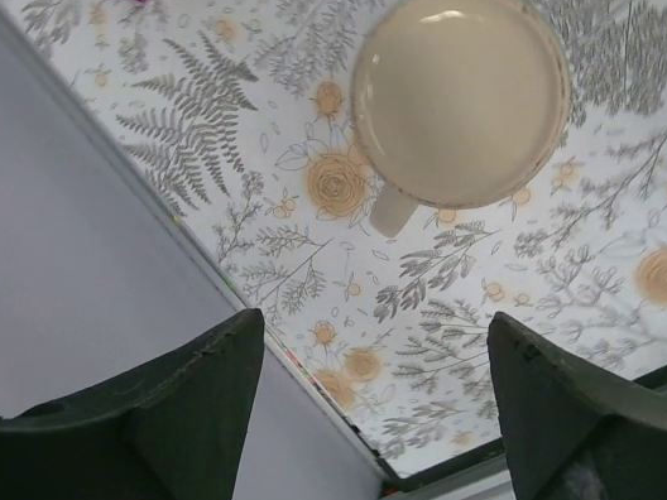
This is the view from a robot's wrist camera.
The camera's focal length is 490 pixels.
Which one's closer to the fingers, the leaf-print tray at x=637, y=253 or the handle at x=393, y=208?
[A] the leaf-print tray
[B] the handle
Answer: B
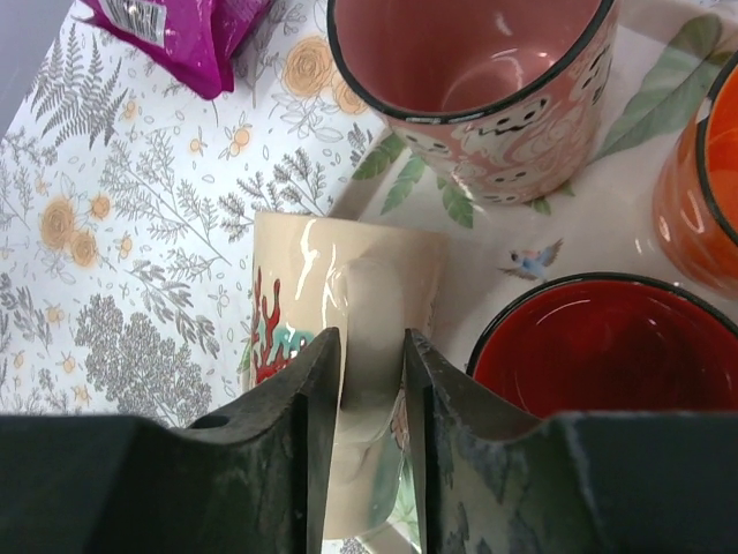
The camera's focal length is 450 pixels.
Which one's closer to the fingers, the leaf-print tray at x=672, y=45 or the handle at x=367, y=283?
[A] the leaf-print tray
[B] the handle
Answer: B
